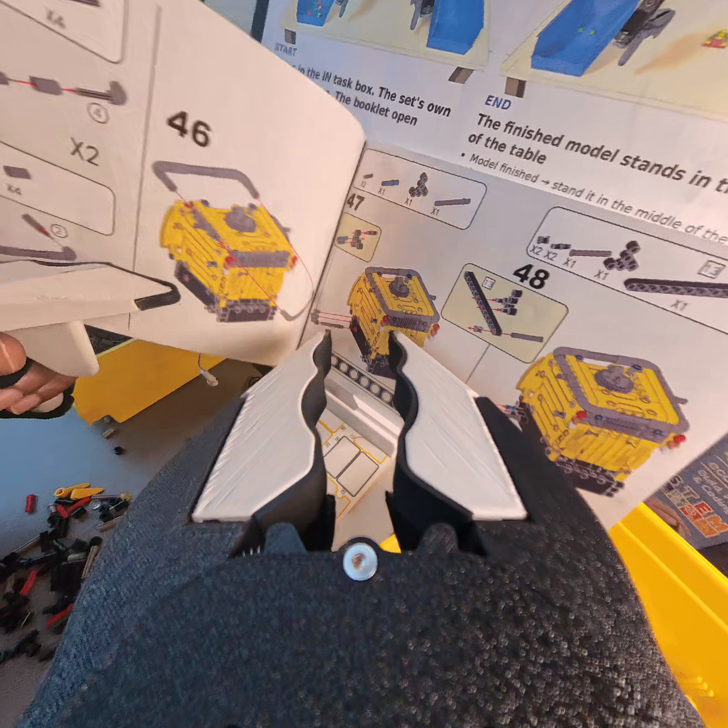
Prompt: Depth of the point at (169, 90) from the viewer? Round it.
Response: 0.11 m

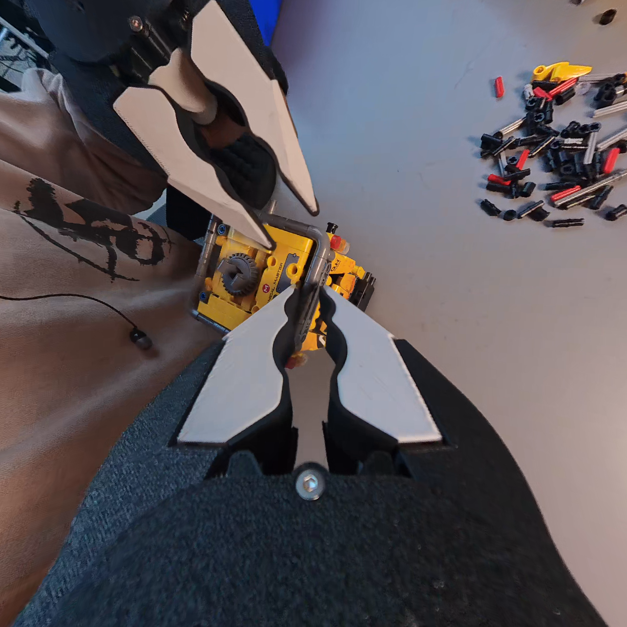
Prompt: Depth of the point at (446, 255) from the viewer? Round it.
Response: 0.22 m

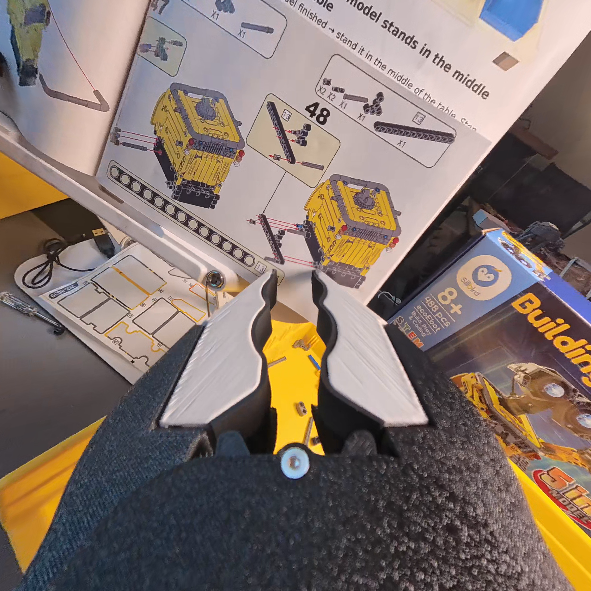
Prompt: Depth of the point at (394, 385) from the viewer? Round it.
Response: 0.07 m

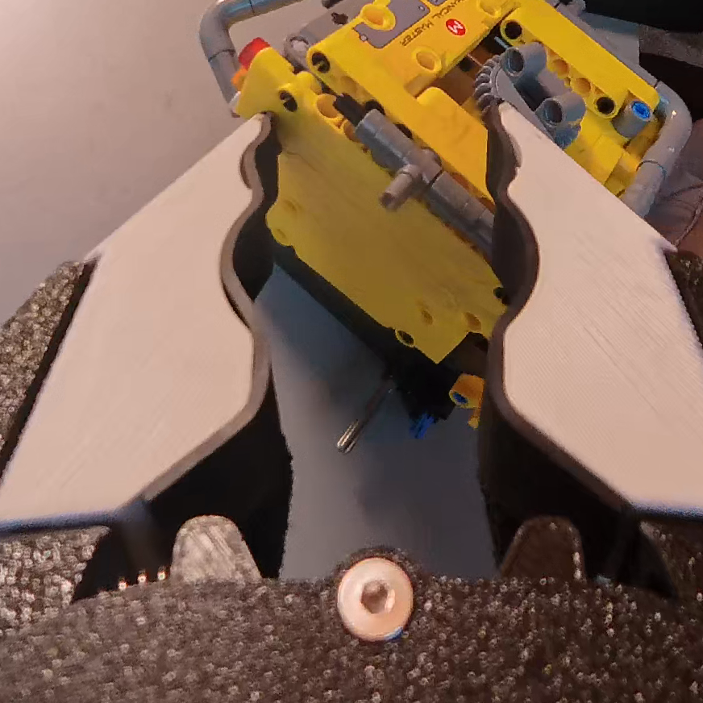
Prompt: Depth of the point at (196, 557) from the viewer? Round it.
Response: 0.07 m

